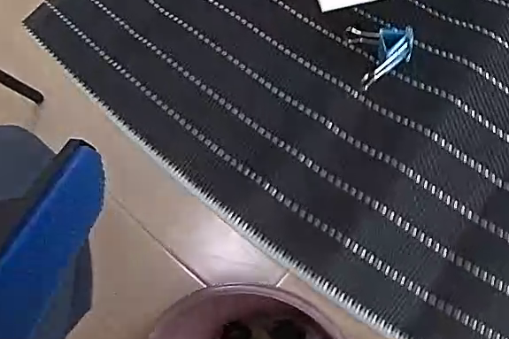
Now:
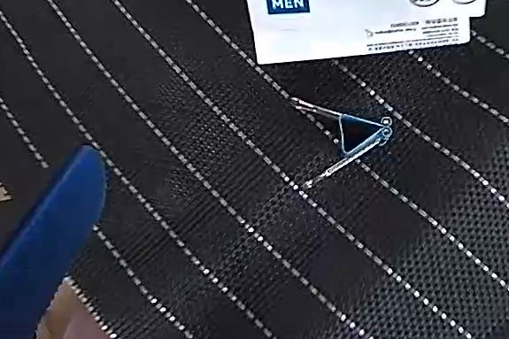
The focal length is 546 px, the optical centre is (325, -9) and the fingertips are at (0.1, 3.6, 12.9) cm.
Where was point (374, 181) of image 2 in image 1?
[407, 83]
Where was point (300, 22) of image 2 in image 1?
out of view
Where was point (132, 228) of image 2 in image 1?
[244, 142]
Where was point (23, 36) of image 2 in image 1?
[140, 32]
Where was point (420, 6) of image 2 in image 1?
out of view
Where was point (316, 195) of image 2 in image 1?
[370, 96]
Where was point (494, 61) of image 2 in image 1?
out of view
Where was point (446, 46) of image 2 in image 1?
out of view
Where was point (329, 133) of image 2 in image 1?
[371, 57]
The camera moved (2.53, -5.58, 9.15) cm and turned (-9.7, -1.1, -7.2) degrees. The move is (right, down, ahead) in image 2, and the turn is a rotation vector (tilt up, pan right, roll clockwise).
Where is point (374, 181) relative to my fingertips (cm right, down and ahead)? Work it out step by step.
Match in image 1: (407, 83)
Lens distortion: small
Without the rotation = (407, 83) rotated by (9.7, 1.1, 7.2) degrees = (410, 0)
Disparity in y = 0 − 181 = -181 px
Pixels from centre = 0 − (-9) = 9 px
Depth = (focal length × move down − pixels from centre × move ahead) ÷ disparity = (546 × (-5.58) − 9 × 9.15) ÷ (-181) = (-3046.68 − 82.35) ÷ (-181) = -3129.03 ÷ (-181) = 17.3 cm
Right of the camera ≈ 1.6 cm
Down from the camera ≈ 6.3 cm
From the fingertips = (right, down, depth) − fingertips = (1.6, 6.3, 17.3) − (0.1, 3.6, 12.9) = (1.5, 2.7, 4.4) cm
Is that point where the fingertips would close? no
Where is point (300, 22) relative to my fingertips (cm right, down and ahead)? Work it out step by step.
Match in image 1: out of view, so can't triangulate
Estimated depth ≈ 15.0 cm
Right of the camera = (x − centre x) × depth ÷ focal length = (300 − 325) × 15.0 ÷ 546 = -0.7 cm
Down from the camera = (y − centre y) × depth ÷ focal length = (22 − (-9)) × 15.0 ÷ 546 = 0.9 cm
From the fingertips = (right, down, depth) − fingertips = (-0.7, 0.9, 15.0) − (0.1, 3.6, 12.9) = (-0.8, -2.7, 2.1) cm
Is that point where the fingertips would close? no
